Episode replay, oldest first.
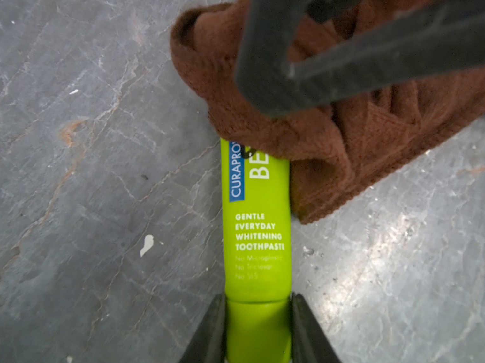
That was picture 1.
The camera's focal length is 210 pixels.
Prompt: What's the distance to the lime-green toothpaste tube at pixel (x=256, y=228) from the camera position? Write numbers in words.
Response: four inches

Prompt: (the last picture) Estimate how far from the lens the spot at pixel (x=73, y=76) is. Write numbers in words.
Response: six inches

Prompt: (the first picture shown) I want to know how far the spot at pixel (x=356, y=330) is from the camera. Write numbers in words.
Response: four inches

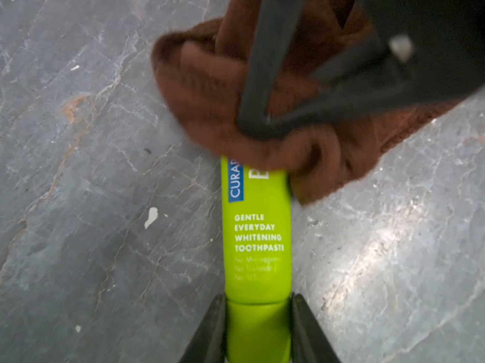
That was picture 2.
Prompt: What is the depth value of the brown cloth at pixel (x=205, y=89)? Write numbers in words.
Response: four inches

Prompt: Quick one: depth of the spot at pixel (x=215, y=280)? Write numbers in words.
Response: five inches

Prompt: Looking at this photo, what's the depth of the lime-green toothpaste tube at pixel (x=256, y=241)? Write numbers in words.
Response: three inches

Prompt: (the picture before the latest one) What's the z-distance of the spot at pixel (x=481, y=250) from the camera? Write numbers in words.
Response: four inches

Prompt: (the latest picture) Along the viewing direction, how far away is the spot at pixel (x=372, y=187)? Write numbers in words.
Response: four inches

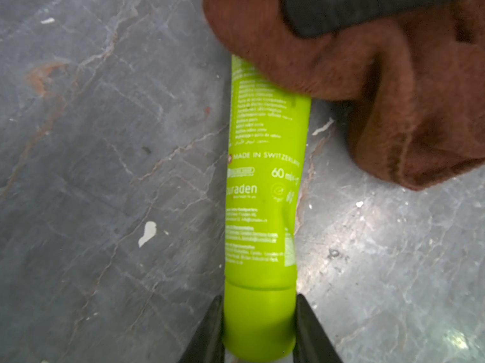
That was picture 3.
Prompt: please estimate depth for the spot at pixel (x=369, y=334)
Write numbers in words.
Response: four inches

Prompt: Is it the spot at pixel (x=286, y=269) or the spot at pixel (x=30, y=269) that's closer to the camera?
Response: the spot at pixel (x=286, y=269)

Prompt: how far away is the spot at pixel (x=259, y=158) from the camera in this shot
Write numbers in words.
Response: three inches

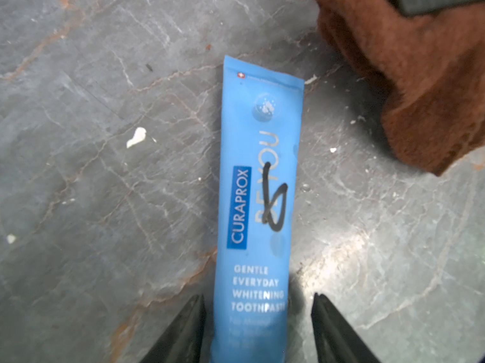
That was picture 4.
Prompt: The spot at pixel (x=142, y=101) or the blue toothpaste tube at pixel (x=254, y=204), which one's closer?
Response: the blue toothpaste tube at pixel (x=254, y=204)

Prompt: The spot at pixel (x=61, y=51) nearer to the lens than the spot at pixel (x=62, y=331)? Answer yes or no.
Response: no

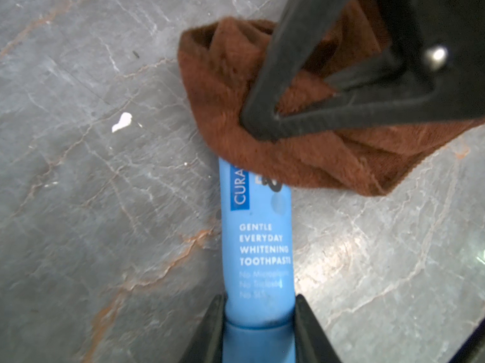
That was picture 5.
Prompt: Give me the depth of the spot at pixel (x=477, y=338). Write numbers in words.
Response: four inches

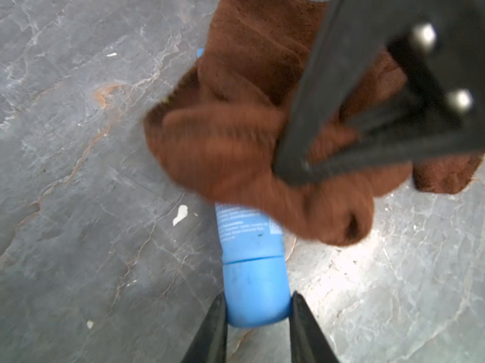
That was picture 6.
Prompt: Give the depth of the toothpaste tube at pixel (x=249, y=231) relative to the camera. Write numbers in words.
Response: four inches

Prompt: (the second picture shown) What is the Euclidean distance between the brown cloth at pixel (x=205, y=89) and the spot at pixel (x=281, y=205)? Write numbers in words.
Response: two inches

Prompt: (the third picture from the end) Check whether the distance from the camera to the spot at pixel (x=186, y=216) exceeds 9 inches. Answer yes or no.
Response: no

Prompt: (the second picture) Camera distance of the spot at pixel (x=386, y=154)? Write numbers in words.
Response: five inches

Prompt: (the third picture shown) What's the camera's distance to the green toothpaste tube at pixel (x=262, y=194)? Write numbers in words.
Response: three inches

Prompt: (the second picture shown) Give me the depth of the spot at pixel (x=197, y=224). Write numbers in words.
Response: five inches

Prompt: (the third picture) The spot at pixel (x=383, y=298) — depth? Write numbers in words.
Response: four inches

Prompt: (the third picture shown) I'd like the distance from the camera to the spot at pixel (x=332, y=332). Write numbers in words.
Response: four inches

